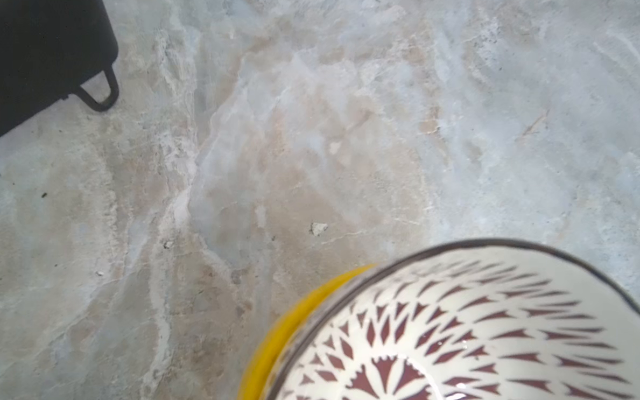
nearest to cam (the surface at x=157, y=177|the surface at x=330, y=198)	The surface at x=157, y=177
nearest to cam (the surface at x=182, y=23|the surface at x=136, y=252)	The surface at x=136, y=252
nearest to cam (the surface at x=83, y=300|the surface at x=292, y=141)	The surface at x=83, y=300
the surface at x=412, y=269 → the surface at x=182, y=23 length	6.8 inches
